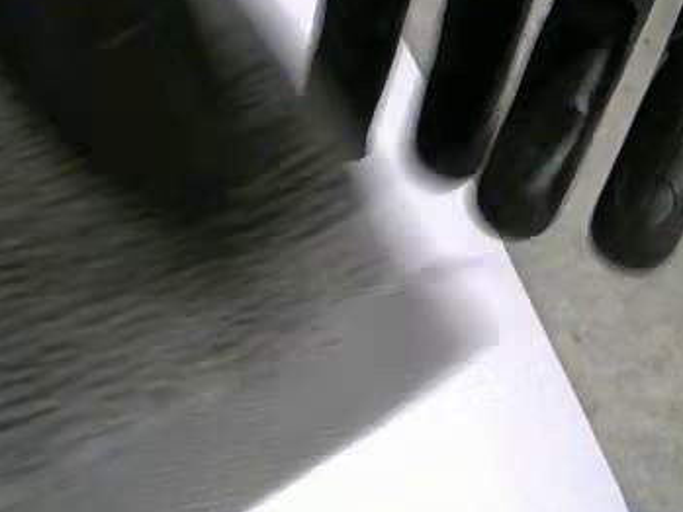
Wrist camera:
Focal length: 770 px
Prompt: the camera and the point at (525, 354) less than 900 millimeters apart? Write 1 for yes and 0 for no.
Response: 1

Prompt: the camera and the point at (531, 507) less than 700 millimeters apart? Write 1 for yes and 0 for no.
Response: 1

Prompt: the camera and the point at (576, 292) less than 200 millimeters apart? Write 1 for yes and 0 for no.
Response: 0

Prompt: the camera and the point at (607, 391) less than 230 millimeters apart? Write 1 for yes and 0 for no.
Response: 0

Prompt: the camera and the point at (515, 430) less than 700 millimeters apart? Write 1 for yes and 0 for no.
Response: 1

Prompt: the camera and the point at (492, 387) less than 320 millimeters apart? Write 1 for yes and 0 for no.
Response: 0

